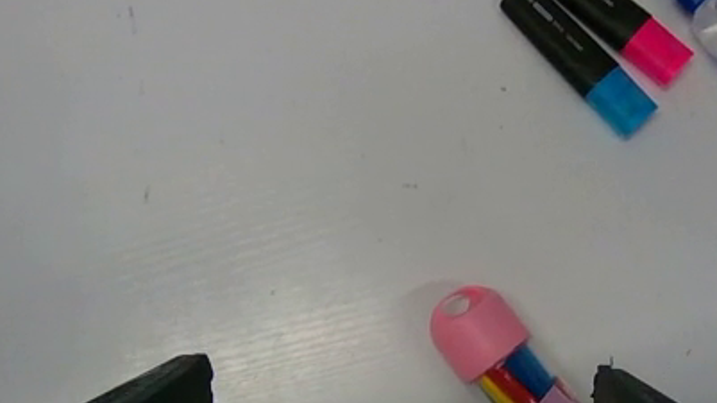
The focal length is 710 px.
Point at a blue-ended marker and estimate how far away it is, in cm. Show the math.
Location: (535, 13)
Edges: (561, 72), (594, 41)
Apparent span = √((594 − 561)² + (72 − 41)²) = 45 px
True span ≈ 2.4 cm
Distance = focal length × true span ÷ apparent span = 710 × 2.4 ÷ 45 = 37.9 cm
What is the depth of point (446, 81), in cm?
39.3
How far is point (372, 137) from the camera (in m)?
0.387
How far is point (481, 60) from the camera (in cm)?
39.6
